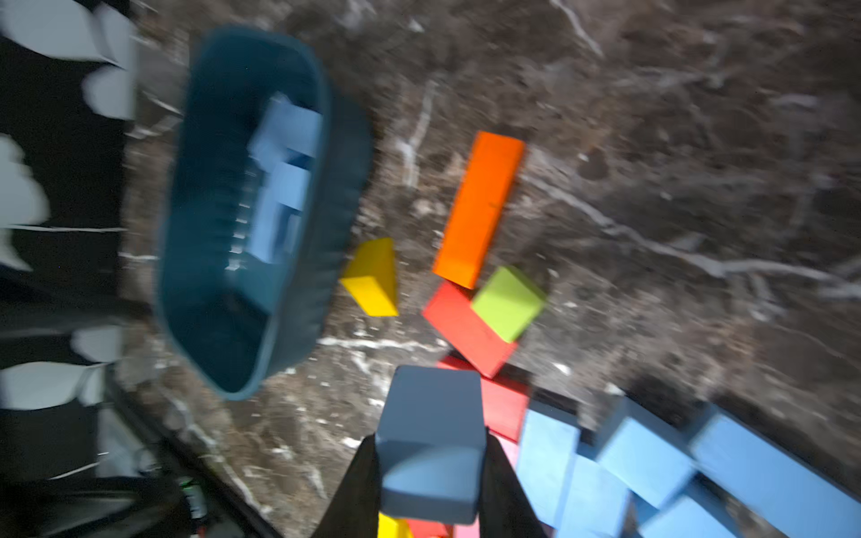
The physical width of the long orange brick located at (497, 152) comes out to 1.2 inches.
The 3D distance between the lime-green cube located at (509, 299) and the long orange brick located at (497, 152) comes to 3.3 inches.
